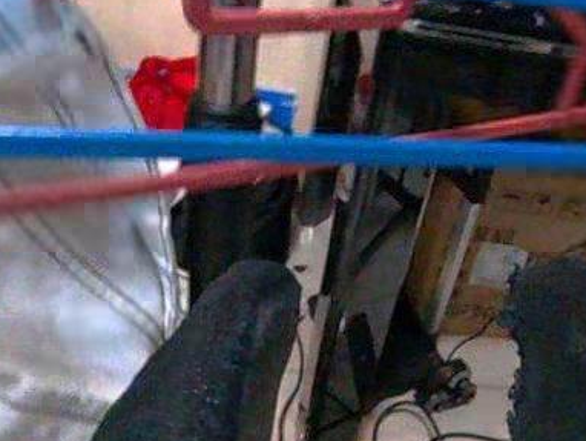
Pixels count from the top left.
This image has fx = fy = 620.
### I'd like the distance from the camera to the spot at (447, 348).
1.179 m.

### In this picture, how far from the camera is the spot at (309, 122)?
1.423 m.

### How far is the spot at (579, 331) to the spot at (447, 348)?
1.160 m.

